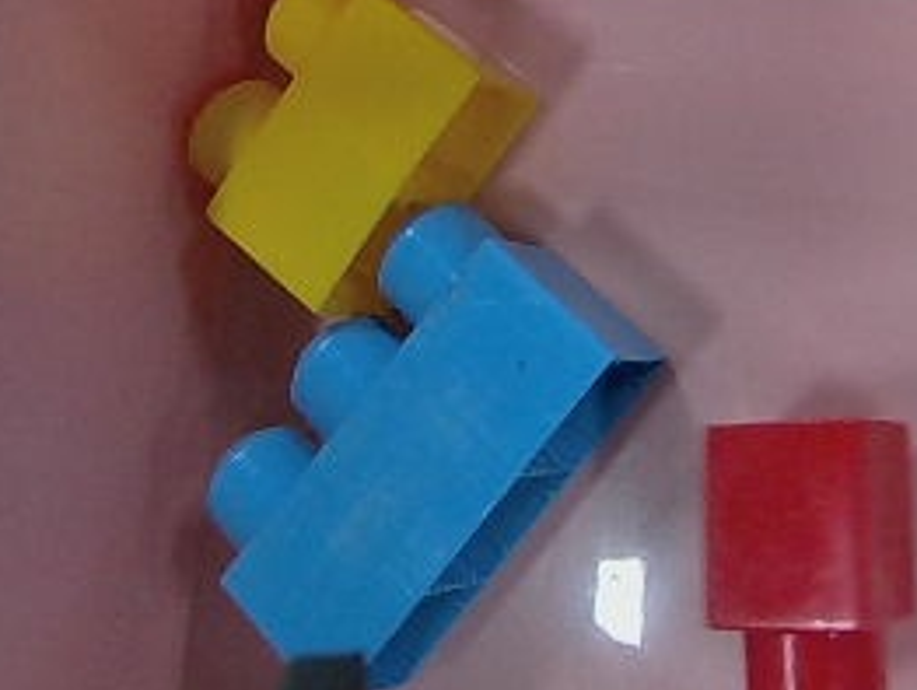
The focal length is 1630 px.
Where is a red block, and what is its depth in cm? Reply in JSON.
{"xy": [806, 495], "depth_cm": 30.1}
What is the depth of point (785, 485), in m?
0.30
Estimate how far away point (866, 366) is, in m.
0.34
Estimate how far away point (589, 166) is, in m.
0.36
